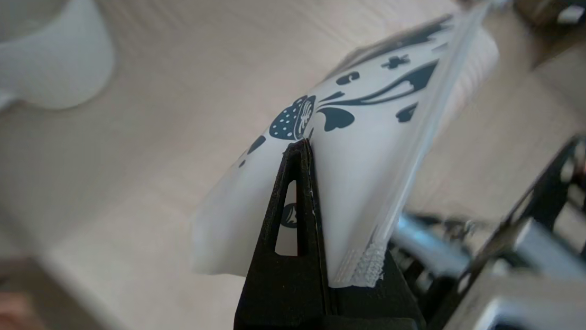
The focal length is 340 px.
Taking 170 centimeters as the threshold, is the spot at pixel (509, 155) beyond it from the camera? no
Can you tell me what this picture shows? A black gripper is at a white packet printed with dark blue plant-like designs, above a pale wood-look surface with a white mug and some blurry objects around it.
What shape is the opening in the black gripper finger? It is a long, narrow slot that tapers toward the tip of the finger.
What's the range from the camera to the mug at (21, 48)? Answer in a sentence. The mug at (21, 48) lies at roughly 20.3 centimeters from the camera.
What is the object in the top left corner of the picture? It looks like a white mug, partly cut off by the edge of the picture.
